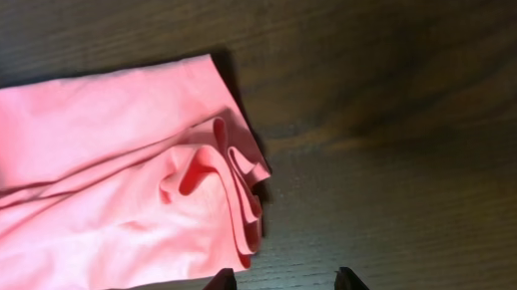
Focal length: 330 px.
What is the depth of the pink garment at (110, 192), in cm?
23.0
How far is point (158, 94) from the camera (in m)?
0.218
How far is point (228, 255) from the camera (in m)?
0.210
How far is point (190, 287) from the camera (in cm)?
22.4
